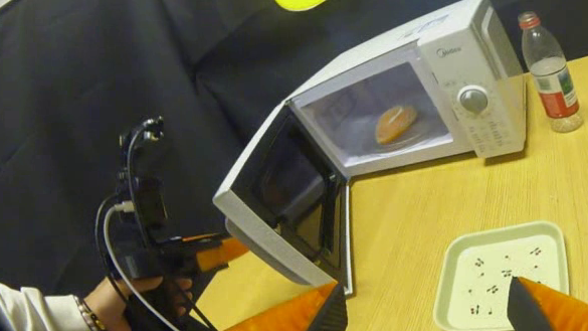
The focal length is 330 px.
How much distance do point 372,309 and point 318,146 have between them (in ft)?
1.220

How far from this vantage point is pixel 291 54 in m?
0.986

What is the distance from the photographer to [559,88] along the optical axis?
326mm

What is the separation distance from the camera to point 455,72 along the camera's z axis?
0.372 metres

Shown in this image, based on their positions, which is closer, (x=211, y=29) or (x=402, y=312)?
(x=402, y=312)

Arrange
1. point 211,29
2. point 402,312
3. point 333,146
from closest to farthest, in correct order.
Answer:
point 402,312 → point 333,146 → point 211,29

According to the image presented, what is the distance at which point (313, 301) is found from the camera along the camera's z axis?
135 millimetres

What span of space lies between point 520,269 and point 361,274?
0.786 ft

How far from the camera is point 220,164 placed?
1.230 m

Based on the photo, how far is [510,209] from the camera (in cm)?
34.3

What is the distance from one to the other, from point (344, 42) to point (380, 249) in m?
0.684

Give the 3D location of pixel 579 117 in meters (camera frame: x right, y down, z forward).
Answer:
(0.419, -0.085, 0.339)

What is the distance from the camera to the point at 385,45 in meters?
0.492

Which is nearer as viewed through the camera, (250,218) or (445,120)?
(250,218)

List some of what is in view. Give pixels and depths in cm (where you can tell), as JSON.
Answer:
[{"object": "square tray", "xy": [497, 278], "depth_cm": 28.2}, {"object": "white microwave oven", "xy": [471, 56], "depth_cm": 34.3}, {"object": "bun", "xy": [395, 124]}]

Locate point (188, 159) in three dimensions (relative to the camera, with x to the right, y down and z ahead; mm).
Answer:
(-410, -22, 1189)

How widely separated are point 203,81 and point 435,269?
1143 mm

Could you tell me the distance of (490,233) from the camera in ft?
1.065
